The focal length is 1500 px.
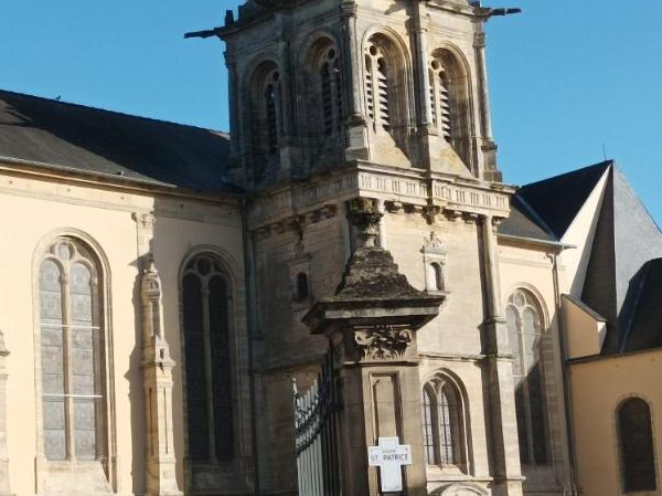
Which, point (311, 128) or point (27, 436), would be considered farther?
point (311, 128)

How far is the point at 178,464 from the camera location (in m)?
38.1

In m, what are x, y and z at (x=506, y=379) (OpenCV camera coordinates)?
(4.87, 3.63, 41.25)

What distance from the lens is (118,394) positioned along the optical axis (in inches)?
1469

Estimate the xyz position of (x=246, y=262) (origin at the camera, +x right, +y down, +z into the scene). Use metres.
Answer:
(-2.33, 0.40, 41.34)

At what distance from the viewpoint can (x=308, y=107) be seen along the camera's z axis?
1647 inches

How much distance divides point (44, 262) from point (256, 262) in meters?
6.73

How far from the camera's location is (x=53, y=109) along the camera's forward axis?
42116mm

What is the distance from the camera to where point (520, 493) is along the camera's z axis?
4068 centimetres

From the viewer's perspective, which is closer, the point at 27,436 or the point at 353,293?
the point at 353,293

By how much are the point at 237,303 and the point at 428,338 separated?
17.3 feet

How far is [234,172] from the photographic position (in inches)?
1690

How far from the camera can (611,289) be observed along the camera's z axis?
49211mm

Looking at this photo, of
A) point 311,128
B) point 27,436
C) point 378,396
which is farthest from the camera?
point 311,128

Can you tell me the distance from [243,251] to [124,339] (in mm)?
4980

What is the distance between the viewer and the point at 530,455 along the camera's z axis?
151 feet

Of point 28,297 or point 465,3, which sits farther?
point 465,3

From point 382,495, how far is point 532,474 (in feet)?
110

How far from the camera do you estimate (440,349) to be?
40.2 meters

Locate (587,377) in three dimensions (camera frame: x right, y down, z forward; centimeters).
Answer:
(810, 408, 4709)

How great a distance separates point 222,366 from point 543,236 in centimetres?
1363

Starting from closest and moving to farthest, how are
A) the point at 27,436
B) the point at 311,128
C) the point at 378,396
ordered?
1. the point at 378,396
2. the point at 27,436
3. the point at 311,128

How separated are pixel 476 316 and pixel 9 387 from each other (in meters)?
13.3
